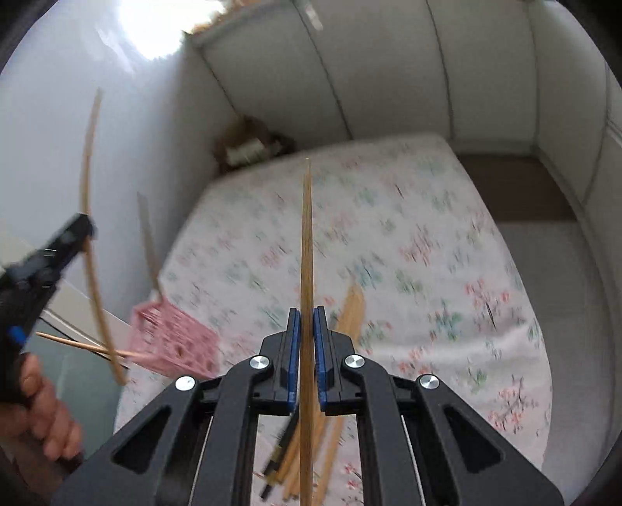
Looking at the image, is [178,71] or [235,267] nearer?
[235,267]

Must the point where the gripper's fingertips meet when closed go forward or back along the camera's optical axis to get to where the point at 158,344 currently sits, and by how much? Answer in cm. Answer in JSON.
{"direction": "forward", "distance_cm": 6.4}

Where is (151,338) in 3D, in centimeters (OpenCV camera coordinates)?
(-20.0, 10.2, 24.9)

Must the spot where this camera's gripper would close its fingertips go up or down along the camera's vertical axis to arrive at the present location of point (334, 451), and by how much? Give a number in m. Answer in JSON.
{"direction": "down", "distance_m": 0.144}

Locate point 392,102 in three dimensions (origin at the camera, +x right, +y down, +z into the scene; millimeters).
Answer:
(294, -533, 658)

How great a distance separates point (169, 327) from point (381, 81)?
2.810 ft

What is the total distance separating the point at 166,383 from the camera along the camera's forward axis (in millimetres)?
277

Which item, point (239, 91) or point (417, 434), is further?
point (239, 91)

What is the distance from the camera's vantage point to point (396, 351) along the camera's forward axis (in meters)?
0.21

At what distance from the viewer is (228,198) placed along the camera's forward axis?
0.51m

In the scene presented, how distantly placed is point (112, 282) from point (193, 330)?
349mm

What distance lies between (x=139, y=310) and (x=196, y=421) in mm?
260

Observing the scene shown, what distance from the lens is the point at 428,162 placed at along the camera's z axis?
0.34 metres

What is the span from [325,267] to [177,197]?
1.744 ft

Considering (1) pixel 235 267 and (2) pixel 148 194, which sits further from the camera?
(2) pixel 148 194

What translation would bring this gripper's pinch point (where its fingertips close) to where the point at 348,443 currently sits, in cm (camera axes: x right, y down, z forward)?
(3.7, 13.4, 4.1)

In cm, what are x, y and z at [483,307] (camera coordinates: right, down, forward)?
(18.1, 5.0, 19.5)

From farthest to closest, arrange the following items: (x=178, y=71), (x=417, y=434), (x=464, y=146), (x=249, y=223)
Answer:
(x=464, y=146), (x=178, y=71), (x=249, y=223), (x=417, y=434)

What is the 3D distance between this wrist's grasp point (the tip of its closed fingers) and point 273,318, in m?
0.17

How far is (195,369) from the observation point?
233 mm

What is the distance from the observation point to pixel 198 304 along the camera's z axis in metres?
0.35

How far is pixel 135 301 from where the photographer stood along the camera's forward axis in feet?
1.54

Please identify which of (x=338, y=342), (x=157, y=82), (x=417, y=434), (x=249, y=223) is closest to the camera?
(x=417, y=434)

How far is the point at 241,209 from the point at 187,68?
63.7 cm

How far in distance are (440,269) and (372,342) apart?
0.366 ft

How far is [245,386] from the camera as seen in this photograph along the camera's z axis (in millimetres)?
65

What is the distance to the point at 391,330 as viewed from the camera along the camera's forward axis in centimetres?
22.7
